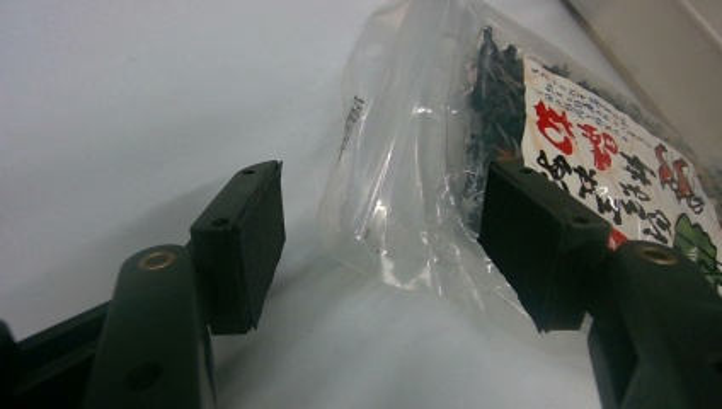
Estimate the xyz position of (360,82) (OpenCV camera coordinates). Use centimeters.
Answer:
(0.0, -5.1, 15.3)

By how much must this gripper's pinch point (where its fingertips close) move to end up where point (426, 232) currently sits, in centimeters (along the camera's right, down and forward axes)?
(1.9, 1.5, 2.6)

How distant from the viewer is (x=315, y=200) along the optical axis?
0.422 ft

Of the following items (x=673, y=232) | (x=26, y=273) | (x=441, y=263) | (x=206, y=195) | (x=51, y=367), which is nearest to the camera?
(x=51, y=367)

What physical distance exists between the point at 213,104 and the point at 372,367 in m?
0.102

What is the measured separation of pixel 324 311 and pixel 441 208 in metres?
0.055

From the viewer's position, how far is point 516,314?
5.56 inches

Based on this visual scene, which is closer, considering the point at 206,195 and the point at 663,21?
the point at 206,195

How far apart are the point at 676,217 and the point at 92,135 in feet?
0.781

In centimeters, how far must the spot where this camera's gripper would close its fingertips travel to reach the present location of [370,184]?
2.2

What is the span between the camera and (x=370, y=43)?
0.167 metres

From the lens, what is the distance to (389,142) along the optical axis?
14.0 cm

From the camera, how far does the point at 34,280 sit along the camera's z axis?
3.50 inches

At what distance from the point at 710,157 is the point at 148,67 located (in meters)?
0.340

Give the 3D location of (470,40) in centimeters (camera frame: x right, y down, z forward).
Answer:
(5.6, -8.4, 18.7)

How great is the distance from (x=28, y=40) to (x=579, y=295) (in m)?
0.166

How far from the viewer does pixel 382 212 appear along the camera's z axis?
0.423 ft

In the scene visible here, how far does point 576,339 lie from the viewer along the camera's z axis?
0.151 metres

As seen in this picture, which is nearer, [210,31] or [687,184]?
[210,31]

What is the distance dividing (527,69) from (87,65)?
0.183m

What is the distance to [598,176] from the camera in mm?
164

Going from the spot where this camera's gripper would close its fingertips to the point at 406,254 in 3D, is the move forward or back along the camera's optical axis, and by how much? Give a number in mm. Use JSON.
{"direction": "forward", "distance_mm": 26}

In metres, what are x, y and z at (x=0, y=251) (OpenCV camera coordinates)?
(-0.087, 0.011, 0.088)

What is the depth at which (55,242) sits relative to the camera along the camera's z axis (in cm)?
9.3

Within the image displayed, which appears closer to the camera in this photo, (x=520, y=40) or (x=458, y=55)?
(x=458, y=55)

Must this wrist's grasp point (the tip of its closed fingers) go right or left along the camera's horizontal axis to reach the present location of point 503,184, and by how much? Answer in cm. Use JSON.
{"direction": "right", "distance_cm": 3.2}

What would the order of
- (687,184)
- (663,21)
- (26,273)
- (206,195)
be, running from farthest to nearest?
(663,21) → (687,184) → (206,195) → (26,273)
